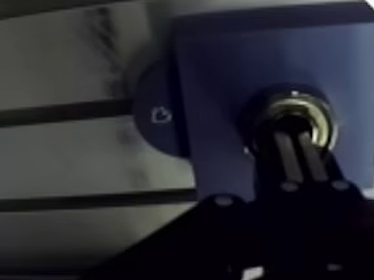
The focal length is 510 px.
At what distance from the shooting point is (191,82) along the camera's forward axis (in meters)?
0.177

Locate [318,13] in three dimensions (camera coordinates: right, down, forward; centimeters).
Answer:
(4.7, -4.5, 17.5)

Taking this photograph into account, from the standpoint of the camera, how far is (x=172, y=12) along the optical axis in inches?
7.40

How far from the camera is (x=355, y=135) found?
0.185 m

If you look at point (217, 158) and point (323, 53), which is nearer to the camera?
point (323, 53)

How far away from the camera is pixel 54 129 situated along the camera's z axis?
8.61 inches

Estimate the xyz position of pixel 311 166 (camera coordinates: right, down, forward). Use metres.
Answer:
(0.037, 0.008, 0.150)

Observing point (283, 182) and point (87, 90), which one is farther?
point (87, 90)

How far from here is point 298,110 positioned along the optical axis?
17.4cm

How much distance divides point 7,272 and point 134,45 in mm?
162

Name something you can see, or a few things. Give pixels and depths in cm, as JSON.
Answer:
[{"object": "dark blue-grey housing", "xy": [226, 74], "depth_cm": 17.5}, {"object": "metal bearing", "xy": [285, 102], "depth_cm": 17.3}]

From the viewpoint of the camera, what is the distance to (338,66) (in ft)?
0.563

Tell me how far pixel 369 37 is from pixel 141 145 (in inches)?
4.23

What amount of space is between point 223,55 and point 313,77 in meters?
0.033

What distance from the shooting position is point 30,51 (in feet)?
0.650

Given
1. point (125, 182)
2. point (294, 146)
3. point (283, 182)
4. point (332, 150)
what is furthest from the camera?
point (125, 182)

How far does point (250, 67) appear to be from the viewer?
0.568 feet

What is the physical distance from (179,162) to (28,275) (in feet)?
0.398
